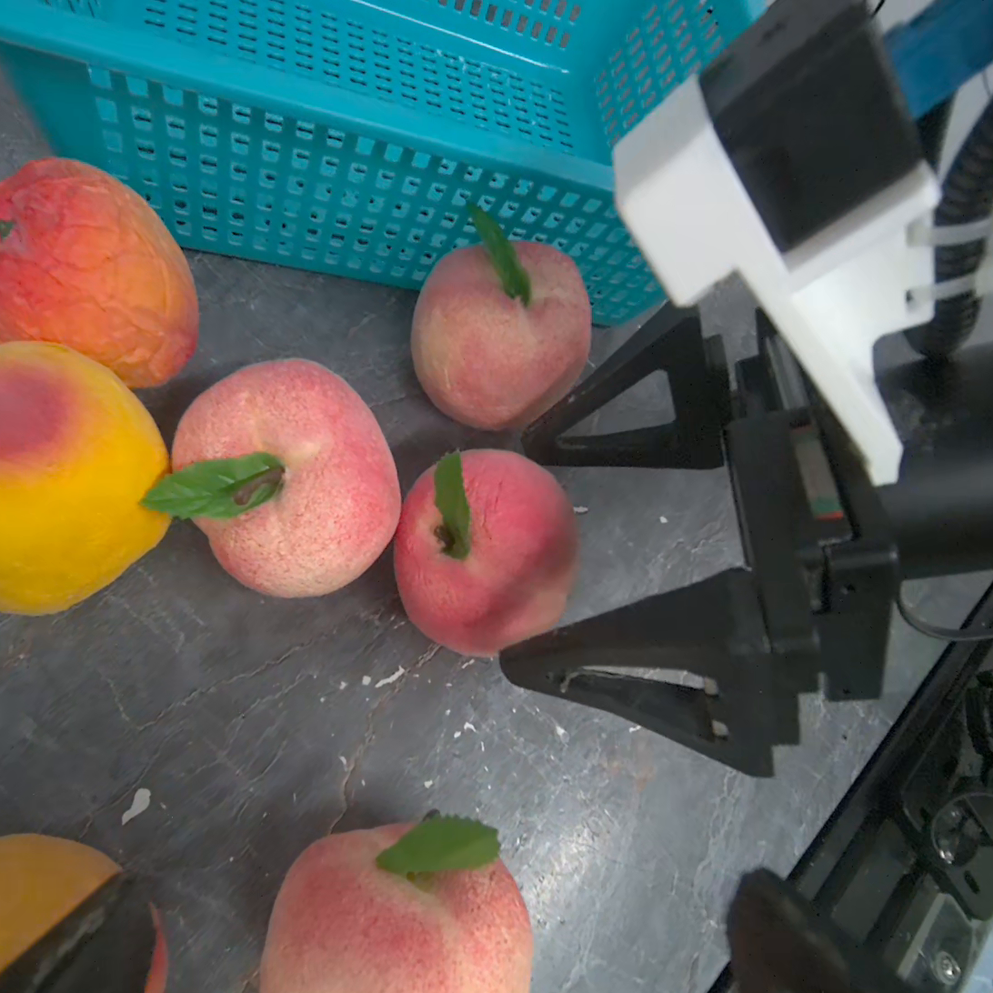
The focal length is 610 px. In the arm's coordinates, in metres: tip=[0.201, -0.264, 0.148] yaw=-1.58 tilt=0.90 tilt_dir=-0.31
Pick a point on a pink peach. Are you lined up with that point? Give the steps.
Pink peach: at (282, 406)
Where the gripper would land if it went straight down: (322, 856)
Gap right in the picture ≈ -0.025 m
Gap up in the picture ≈ 0.125 m
Picture right, in the arm's axes = (cos(yaw), sin(yaw)) = (cos(-1.58), sin(-1.58)) = (-0.009, -1.000)
Picture up, in the arm's axes = (-sin(yaw), cos(yaw)) = (1.000, -0.009)
Move = gap right × picture right + gap up × picture up = -0.025 × (-0.009, -1.000) + 0.125 × (1.000, -0.009) = (0.125, 0.024) m
New position = tip + move = (0.201, -0.264) + (0.125, 0.024) = (0.326, -0.240) m
Distance to move = √(0.125² + 0.024²) = 0.127 m
Lined up (within 0.02 m)? 0.127 ≥ 0.02, so no
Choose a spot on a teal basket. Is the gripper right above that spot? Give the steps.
Teal basket: at (275, 153)
Where the gripper would land if it went straight down: (322, 856)
Gap right in the picture ≈ -0.037 m
Gap up in the picture ≈ 0.223 m
Picture right, in the arm's axes = (cos(yaw), sin(yaw)) = (cos(-1.58), sin(-1.58)) = (-0.009, -1.000)
Picture up, in the arm's axes = (-sin(yaw), cos(yaw)) = (1.000, -0.009)
Move = gap right × picture right + gap up × picture up = -0.037 × (-0.009, -1.000) + 0.223 × (1.000, -0.009) = (0.223, 0.035) m
New position = tip + move = (0.201, -0.264) + (0.223, 0.035) = (0.424, -0.229) m
Distance to move = √(0.223² + 0.035²) = 0.226 m
Lined up (within 0.02 m)? 0.226 ≥ 0.02, so no
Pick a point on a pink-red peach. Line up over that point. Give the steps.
Pink-red peach: at (500, 357)
Where the gripper would land if it went straight down: (322, 856)
Gap right in the picture ≈ 0.057 m
Gap up in the picture ≈ 0.171 m
Picture right, in the arm's axes = (cos(yaw), sin(yaw)) = (cos(-1.58), sin(-1.58)) = (-0.009, -1.000)
Picture up, in the arm's axes = (-sin(yaw), cos(yaw)) = (1.000, -0.009)
Move = gap right × picture right + gap up × picture up = 0.057 × (-0.009, -1.000) + 0.171 × (1.000, -0.009) = (0.170, -0.059) m
New position = tip + move = (0.201, -0.264) + (0.170, -0.059) = (0.371, -0.323) m
Distance to move = √(0.170² + (-0.059)²) = 0.180 m
Lined up before the move (within 0.02 m)? 0.180 ≥ 0.02, so no
